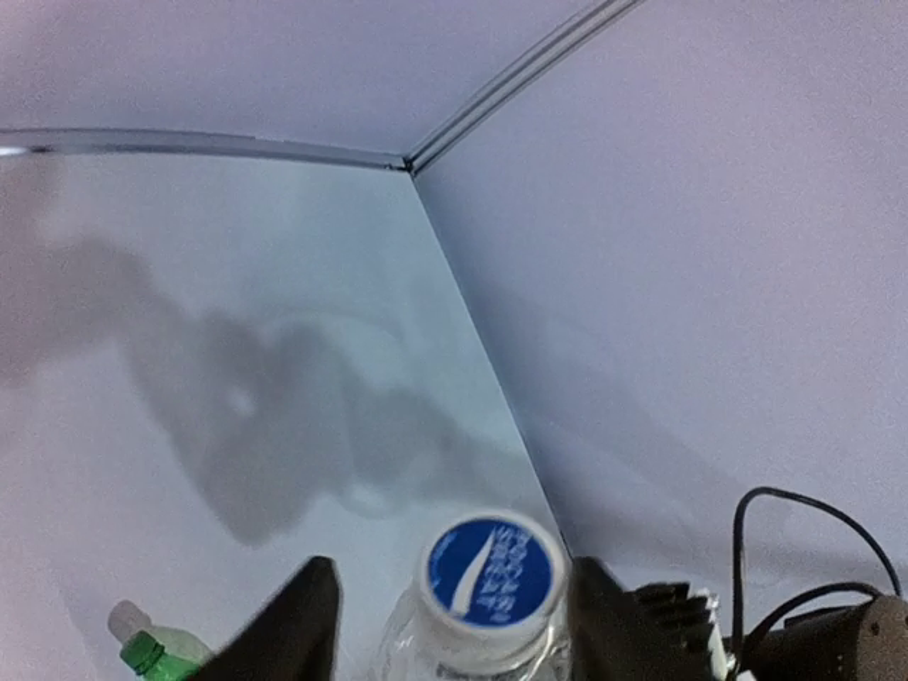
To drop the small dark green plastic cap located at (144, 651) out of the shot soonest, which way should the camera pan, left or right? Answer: right
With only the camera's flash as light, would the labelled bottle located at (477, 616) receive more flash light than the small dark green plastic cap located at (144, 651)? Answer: yes
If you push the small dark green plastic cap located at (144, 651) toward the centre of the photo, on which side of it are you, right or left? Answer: left
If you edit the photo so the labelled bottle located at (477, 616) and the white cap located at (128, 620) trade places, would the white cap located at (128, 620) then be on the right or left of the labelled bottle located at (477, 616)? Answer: right
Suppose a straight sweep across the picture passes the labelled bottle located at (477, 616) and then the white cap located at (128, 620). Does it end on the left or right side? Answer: left
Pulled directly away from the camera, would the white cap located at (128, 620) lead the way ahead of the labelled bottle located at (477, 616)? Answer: yes
